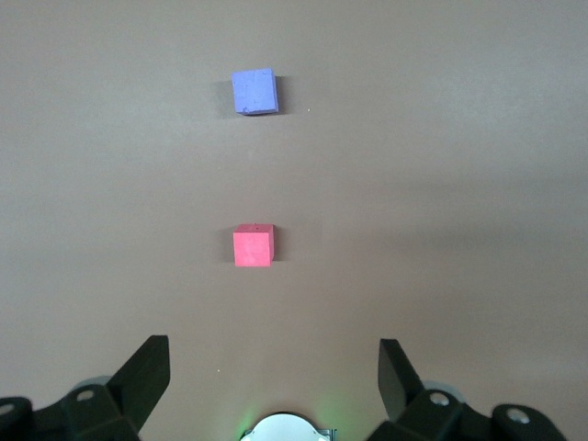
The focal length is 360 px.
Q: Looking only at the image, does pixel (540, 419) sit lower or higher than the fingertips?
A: lower
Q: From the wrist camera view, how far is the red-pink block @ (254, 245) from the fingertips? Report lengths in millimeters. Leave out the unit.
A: 433
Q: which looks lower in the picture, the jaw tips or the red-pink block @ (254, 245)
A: the jaw tips
